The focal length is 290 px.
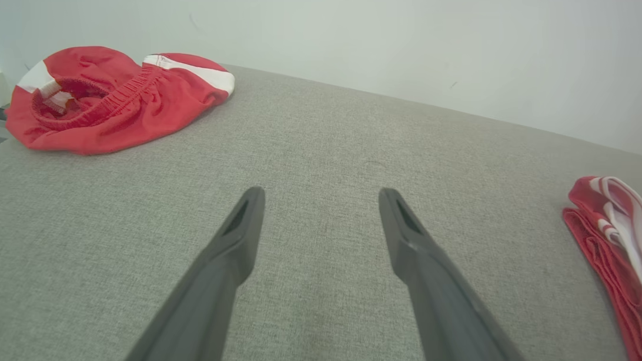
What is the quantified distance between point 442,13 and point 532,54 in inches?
8.29

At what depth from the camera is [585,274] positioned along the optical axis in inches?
8.80

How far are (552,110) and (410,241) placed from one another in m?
0.784

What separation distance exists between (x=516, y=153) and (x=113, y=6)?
32.13 inches

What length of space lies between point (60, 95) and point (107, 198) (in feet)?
0.519

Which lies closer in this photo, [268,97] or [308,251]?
[308,251]

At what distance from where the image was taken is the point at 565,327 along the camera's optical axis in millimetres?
189

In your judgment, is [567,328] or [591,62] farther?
[591,62]

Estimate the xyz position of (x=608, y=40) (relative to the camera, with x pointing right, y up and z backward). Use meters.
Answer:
(0.581, 0.282, -0.561)

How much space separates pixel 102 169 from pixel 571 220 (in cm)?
42.2

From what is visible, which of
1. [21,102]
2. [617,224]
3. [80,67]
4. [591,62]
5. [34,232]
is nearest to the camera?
[34,232]

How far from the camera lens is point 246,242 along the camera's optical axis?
8.2 cm

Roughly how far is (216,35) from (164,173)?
50.2 cm

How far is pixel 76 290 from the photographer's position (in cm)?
16.2

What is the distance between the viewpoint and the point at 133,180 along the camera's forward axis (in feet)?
0.739

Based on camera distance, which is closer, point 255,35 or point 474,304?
point 474,304

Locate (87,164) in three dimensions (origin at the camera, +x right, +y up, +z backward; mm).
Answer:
(-201, 14, -232)

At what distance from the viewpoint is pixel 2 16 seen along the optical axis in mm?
614

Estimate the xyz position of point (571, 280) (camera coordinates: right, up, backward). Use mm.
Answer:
(195, -78, -216)

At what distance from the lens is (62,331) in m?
0.147

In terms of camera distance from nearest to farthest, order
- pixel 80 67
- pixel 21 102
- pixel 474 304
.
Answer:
pixel 474 304
pixel 21 102
pixel 80 67

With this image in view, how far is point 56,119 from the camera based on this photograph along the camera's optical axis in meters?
0.270

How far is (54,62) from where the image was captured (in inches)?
11.96
